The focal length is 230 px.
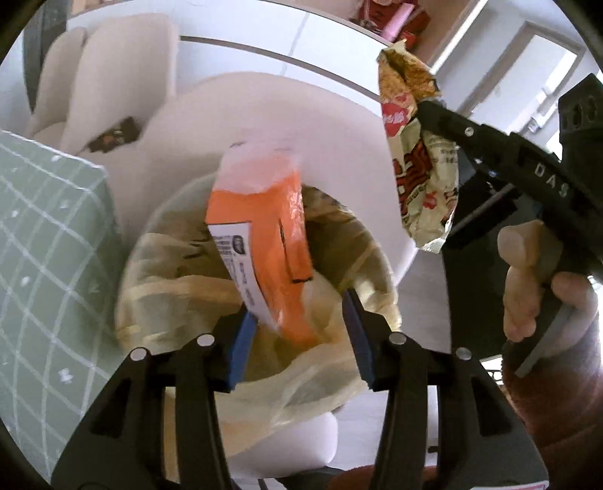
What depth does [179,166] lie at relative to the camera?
0.184 metres

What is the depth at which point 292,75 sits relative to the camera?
0.625 metres

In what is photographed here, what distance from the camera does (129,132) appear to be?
1.929 ft

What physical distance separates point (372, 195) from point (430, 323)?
1.311 meters

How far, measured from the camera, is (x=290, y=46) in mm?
538

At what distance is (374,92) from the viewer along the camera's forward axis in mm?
624

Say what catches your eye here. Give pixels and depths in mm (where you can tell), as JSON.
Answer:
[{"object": "beige chair", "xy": [264, 113], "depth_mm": 192}, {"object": "yellowish bag", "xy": [332, 362]}, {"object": "orange snack packet", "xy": [264, 234]}, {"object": "green checked cloth", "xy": [42, 234]}]

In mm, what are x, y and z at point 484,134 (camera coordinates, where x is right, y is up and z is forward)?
(111, 63, 95)

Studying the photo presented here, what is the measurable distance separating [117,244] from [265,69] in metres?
0.722

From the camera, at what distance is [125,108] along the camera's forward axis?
528mm

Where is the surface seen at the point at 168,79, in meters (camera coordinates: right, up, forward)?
(-0.395, 0.479, 0.485)

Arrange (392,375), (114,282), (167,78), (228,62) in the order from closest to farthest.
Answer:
1. (392,375)
2. (114,282)
3. (167,78)
4. (228,62)

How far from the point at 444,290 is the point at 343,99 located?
161.0 centimetres

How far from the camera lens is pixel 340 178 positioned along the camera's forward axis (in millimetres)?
237

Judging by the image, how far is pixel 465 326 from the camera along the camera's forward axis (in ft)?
3.797

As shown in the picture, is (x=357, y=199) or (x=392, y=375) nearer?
(x=392, y=375)

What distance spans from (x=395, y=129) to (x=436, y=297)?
5.047 feet

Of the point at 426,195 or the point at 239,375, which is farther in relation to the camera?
the point at 426,195
